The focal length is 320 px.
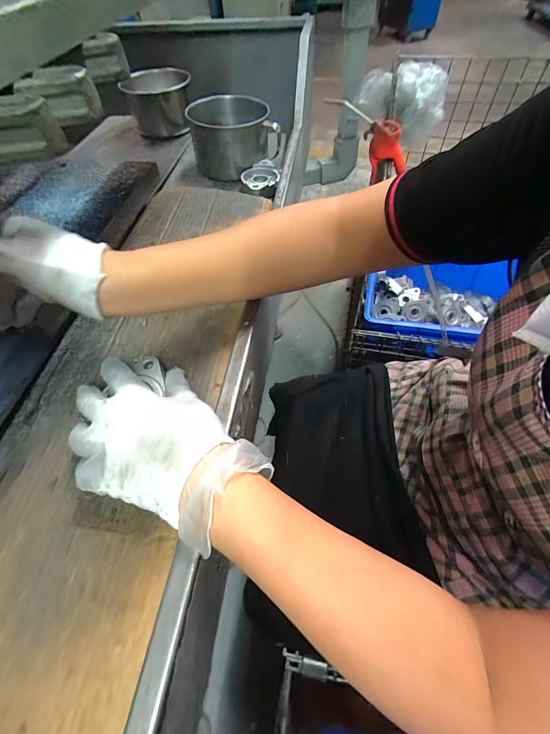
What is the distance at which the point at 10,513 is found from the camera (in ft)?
0.86

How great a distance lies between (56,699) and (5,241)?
1.004ft

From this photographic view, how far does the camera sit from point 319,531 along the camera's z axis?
0.22 m

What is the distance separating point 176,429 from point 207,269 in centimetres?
14.2

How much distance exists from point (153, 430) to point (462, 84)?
142.3 cm

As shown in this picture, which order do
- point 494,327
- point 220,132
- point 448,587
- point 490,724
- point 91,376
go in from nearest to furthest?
point 490,724, point 494,327, point 91,376, point 448,587, point 220,132

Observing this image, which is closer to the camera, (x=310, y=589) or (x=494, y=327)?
(x=310, y=589)

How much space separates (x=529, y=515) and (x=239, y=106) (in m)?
0.73

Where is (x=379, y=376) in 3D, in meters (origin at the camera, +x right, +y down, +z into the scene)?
(0.202, 0.018, 0.621)

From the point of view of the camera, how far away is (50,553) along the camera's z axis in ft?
0.82

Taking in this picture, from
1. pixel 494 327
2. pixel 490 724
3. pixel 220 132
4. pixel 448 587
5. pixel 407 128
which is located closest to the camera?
pixel 490 724

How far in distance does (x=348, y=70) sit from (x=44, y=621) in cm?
131.9

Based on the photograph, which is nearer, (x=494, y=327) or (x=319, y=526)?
(x=319, y=526)

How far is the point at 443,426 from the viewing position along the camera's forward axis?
421 mm

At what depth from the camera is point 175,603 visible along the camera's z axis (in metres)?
0.21

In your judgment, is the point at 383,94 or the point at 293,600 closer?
the point at 293,600

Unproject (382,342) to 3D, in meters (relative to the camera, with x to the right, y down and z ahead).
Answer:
(0.288, -0.066, 0.863)

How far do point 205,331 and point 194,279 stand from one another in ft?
0.29

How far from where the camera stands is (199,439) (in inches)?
9.15

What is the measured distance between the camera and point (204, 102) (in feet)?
1.89

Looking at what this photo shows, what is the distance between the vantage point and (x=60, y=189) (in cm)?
47.0

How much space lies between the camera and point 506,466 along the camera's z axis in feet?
0.80

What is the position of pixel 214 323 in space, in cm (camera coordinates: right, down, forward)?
(-6.9, -5.0, 37.1)
